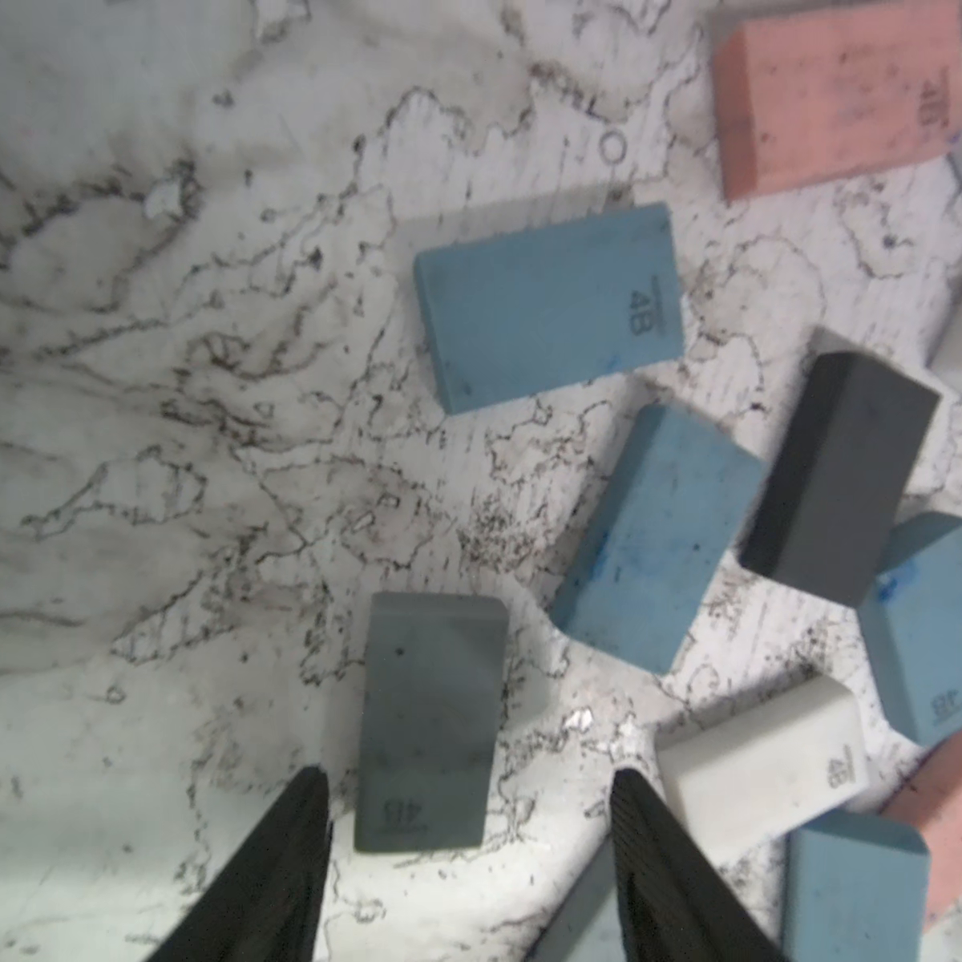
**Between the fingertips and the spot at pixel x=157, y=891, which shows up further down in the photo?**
the spot at pixel x=157, y=891

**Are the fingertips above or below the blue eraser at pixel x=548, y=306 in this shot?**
below

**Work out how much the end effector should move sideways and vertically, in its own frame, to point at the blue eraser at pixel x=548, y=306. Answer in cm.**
right 1.4 centimetres / up 7.3 centimetres

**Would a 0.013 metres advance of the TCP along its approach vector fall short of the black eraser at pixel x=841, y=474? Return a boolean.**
true

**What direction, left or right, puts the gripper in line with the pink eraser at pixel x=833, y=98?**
right

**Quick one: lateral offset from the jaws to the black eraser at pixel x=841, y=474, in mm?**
right 72 millimetres

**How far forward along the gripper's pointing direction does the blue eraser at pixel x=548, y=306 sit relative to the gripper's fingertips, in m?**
0.027 metres

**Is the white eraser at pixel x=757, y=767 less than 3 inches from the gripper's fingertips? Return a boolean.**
true

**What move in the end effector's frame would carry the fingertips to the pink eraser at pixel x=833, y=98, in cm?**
right 6.3 centimetres / up 10.2 centimetres / forward 4.7 centimetres

